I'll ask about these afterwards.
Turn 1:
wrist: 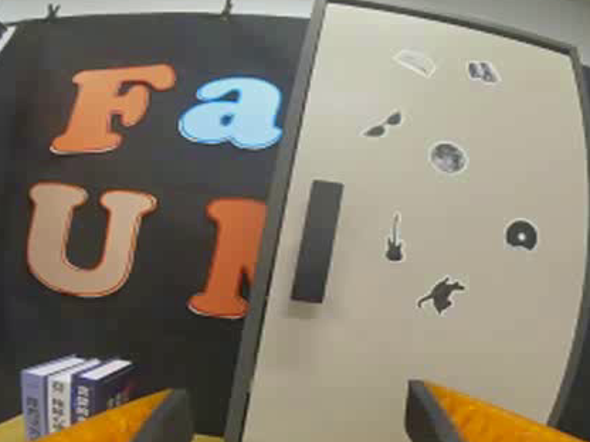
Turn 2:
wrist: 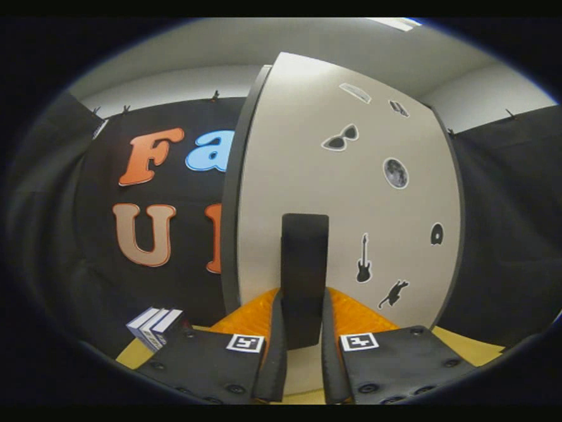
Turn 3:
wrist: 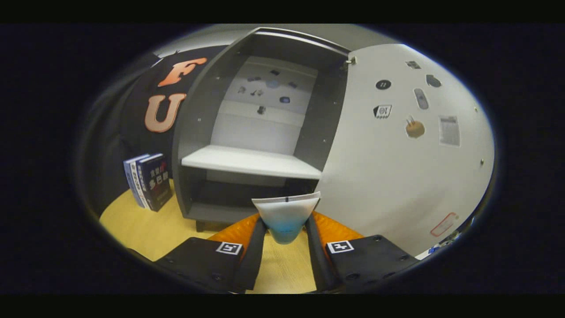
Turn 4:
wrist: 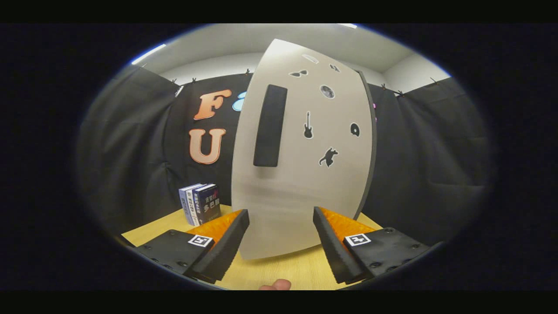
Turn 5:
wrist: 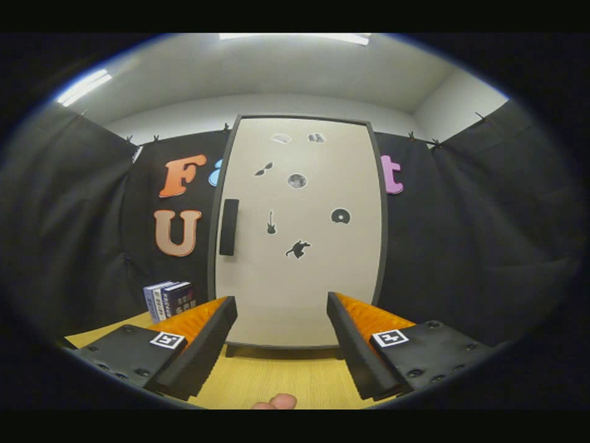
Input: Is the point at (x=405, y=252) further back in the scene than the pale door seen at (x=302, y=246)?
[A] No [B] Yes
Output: [B] Yes
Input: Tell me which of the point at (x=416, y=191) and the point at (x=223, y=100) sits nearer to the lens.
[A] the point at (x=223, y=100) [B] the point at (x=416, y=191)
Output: [B] the point at (x=416, y=191)
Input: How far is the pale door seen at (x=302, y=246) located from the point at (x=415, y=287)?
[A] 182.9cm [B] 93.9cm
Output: [B] 93.9cm
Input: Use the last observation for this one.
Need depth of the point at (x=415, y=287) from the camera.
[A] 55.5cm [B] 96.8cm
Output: [B] 96.8cm
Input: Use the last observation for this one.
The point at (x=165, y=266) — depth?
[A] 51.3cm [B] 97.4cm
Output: [B] 97.4cm
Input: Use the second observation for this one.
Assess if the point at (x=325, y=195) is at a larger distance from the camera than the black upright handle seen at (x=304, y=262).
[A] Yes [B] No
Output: [A] Yes
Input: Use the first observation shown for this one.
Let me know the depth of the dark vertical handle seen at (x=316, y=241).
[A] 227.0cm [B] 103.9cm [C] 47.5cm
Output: [C] 47.5cm
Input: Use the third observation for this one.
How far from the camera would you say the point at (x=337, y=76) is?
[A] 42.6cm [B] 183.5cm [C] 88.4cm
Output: [A] 42.6cm
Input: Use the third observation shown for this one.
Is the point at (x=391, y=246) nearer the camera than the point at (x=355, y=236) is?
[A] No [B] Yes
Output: [B] Yes
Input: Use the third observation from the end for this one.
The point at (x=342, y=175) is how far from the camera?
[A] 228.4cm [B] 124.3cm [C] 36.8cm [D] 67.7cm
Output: [C] 36.8cm
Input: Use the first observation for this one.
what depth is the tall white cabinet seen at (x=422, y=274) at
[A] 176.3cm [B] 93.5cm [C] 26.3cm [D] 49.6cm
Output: [D] 49.6cm
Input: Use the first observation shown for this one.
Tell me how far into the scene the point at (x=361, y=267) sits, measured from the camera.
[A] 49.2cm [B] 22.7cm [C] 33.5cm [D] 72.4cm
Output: [A] 49.2cm
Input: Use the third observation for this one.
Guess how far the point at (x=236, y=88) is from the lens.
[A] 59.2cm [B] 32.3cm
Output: [A] 59.2cm
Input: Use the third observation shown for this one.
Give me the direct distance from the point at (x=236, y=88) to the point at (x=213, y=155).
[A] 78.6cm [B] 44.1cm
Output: [B] 44.1cm
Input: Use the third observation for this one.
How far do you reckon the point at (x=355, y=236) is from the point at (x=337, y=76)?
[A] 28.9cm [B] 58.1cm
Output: [B] 58.1cm
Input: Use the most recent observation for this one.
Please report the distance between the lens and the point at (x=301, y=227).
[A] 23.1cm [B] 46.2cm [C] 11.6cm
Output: [B] 46.2cm
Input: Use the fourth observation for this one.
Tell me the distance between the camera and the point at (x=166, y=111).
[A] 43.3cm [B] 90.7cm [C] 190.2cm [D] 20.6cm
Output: [B] 90.7cm
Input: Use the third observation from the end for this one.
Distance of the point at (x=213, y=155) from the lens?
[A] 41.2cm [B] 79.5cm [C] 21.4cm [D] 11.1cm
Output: [A] 41.2cm
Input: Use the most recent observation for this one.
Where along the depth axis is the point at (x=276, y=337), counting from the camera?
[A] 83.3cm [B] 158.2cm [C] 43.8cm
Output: [C] 43.8cm
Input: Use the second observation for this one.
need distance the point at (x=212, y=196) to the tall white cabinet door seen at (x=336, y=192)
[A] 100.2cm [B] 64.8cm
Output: [B] 64.8cm
